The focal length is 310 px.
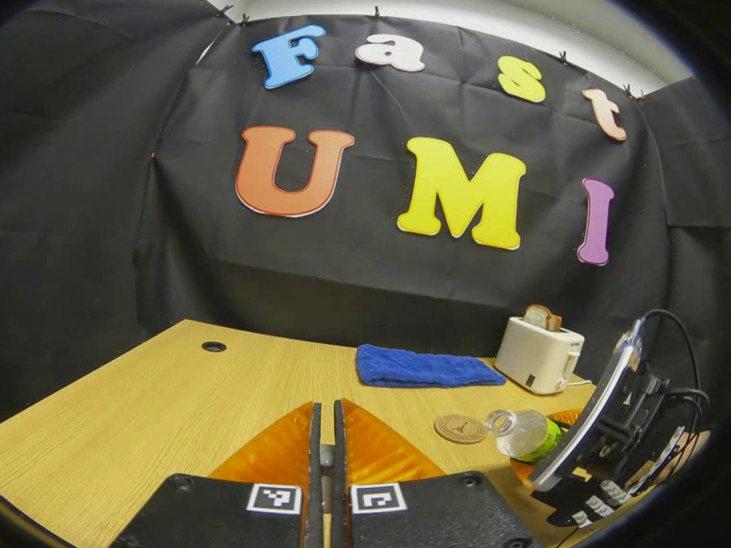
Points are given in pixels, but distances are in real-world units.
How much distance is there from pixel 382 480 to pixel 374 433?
0.112 ft

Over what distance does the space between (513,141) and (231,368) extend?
950 millimetres

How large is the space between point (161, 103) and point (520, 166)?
1055mm

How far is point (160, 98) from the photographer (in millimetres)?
583

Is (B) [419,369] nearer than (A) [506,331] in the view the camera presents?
Yes

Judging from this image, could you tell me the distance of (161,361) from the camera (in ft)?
1.398

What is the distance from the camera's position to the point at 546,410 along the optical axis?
469 millimetres

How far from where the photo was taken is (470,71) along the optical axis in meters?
0.703

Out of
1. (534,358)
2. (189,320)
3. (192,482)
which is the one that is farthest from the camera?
(189,320)

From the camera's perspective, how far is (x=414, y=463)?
0.085 meters

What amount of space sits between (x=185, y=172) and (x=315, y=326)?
590 millimetres

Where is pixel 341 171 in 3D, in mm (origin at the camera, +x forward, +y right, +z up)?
(724, -56, 297)

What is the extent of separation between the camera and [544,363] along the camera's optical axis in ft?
1.729

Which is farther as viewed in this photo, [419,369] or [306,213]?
[306,213]

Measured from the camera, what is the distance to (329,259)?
0.708 meters

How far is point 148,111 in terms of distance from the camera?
0.561 m

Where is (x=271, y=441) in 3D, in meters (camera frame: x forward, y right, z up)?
(0.099, -0.035, -0.076)

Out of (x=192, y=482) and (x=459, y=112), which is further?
(x=459, y=112)

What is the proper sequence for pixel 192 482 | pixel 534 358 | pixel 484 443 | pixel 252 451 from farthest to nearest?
pixel 534 358
pixel 484 443
pixel 252 451
pixel 192 482

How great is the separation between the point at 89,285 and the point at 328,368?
634 mm

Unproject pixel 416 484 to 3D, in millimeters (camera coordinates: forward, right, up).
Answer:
(67, 18, -69)

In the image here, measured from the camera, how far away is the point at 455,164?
715mm

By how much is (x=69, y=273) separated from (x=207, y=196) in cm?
43.0
